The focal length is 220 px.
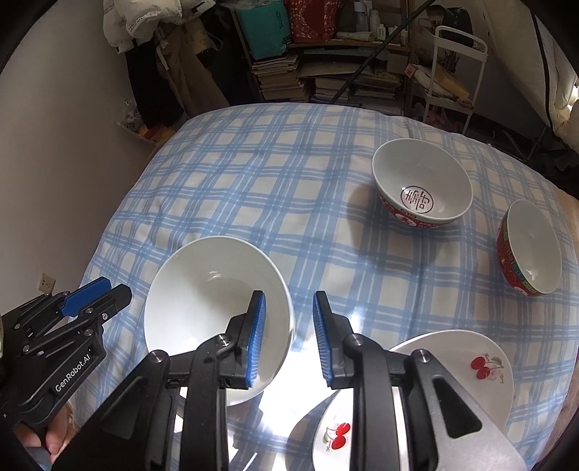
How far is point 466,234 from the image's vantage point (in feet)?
0.62

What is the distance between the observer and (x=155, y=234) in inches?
10.73

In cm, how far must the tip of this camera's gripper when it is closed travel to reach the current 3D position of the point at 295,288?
7.6

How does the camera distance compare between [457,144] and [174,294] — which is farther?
[457,144]

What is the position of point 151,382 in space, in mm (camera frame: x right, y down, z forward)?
(-45, 47, 52)

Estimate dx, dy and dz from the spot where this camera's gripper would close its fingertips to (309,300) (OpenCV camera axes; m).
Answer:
(0.018, 0.018, 0.068)

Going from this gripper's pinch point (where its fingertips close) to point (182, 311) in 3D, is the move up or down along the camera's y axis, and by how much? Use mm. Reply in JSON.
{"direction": "down", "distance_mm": 32}

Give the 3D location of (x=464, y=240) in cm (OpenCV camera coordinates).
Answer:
(19.2, 0.0, 18.7)

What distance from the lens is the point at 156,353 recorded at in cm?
6.6

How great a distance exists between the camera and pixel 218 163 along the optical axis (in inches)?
12.54

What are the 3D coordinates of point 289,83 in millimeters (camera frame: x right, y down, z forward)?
(3, -677, 790)

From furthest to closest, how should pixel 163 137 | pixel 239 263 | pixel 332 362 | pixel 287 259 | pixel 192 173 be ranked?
pixel 163 137 > pixel 192 173 > pixel 287 259 > pixel 239 263 > pixel 332 362

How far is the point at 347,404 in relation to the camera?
0.468 feet

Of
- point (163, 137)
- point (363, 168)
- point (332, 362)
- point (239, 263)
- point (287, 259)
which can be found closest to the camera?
point (332, 362)

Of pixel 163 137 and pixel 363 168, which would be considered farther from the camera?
pixel 163 137

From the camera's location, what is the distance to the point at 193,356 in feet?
0.22

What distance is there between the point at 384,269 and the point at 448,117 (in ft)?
3.66

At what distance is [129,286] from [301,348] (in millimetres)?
245

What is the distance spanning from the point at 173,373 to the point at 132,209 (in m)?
0.38

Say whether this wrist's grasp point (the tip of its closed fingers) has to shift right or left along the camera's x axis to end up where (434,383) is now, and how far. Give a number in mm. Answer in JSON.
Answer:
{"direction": "right", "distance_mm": 49}

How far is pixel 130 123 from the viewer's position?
730mm

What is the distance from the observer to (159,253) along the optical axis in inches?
10.22

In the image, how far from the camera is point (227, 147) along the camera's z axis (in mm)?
337

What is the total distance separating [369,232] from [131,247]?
32.9 centimetres

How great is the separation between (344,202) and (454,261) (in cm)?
13.7

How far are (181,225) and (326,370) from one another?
258mm
